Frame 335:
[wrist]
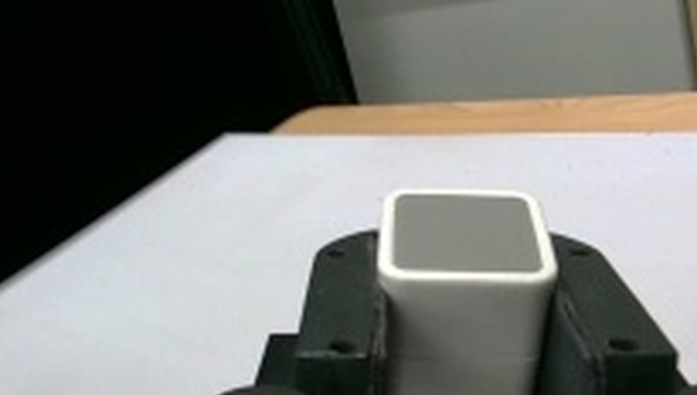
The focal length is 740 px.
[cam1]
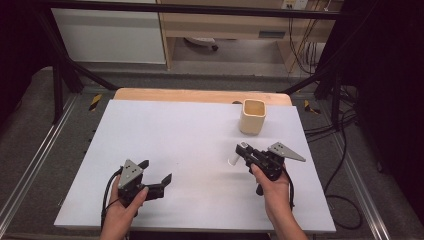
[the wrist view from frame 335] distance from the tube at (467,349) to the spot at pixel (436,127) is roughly 51.2 centimetres
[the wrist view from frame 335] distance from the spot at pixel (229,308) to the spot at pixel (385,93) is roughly 160.3 centimetres
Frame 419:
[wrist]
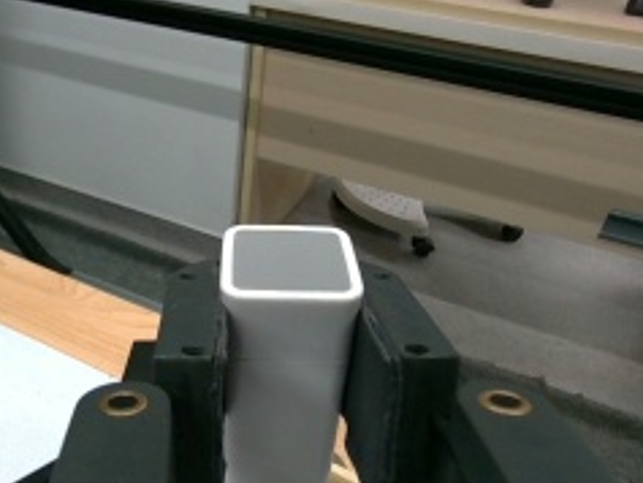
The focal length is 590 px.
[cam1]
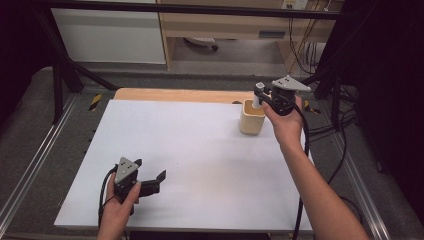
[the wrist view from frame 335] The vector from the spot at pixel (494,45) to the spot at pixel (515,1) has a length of 12.1 centimetres.
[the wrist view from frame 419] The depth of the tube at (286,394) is 9.3 centimetres.
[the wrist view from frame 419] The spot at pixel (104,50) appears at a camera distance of 145.0 centimetres.
